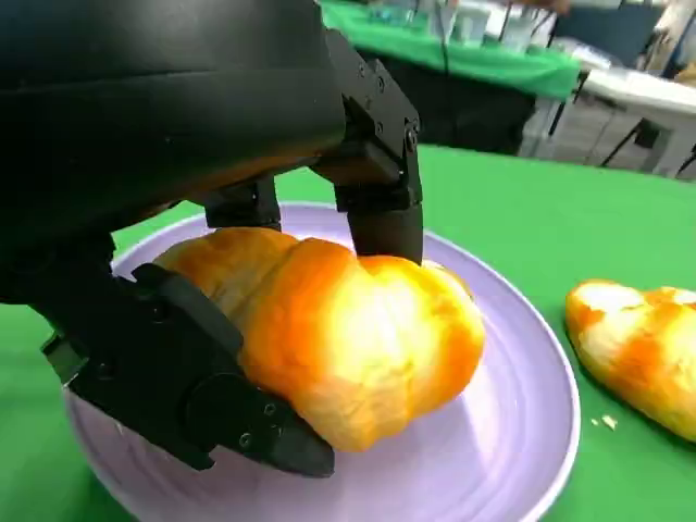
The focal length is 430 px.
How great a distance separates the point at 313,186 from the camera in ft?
1.173

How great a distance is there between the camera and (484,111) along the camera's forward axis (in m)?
0.839

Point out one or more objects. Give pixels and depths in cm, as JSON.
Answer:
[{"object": "plate", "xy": [511, 434], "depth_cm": 16.3}, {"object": "bread", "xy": [349, 326], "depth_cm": 10.5}]

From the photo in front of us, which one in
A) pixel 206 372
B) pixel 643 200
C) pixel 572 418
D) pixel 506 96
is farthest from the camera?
pixel 506 96

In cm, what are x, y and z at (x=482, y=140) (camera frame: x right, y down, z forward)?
(26.2, -24.9, 87.2)

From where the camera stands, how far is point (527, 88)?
0.814 metres

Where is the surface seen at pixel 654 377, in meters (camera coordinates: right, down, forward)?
(0.129, 0.050, 0.181)

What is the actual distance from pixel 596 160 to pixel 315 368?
339.0 cm

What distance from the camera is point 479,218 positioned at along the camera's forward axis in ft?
1.150

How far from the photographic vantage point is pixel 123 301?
0.075 metres

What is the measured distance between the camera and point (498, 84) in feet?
2.663

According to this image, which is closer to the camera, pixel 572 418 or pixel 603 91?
pixel 572 418

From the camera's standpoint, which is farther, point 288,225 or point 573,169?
point 573,169

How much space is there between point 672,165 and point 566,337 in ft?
3.550

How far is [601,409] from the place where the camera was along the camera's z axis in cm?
19.1

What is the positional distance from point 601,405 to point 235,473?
161mm

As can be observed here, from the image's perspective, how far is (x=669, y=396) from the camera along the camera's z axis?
0.577 feet

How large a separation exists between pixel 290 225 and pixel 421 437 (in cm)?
15.2
